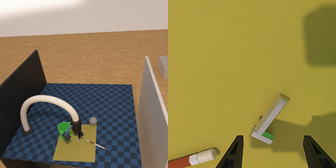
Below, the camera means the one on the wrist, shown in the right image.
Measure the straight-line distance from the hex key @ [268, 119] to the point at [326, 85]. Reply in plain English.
In the real scene, the hex key @ [268, 119] and the point at [326, 85] are separated by 5.2 centimetres, point to point.
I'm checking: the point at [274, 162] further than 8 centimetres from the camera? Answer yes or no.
yes
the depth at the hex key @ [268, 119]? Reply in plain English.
As far as I can tell, the hex key @ [268, 119] is 13.5 centimetres from the camera.
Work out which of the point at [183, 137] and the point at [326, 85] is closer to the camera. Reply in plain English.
Depth-wise, of the point at [183, 137] and the point at [326, 85], the nearer is the point at [326, 85].
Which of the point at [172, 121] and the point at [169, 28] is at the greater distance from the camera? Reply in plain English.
Of the point at [172, 121] and the point at [169, 28], the one farther from the camera is the point at [172, 121].
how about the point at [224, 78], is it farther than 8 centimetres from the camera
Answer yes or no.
yes
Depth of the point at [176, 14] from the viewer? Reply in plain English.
In camera coordinates, the point at [176, 14] has a depth of 11.4 centimetres.
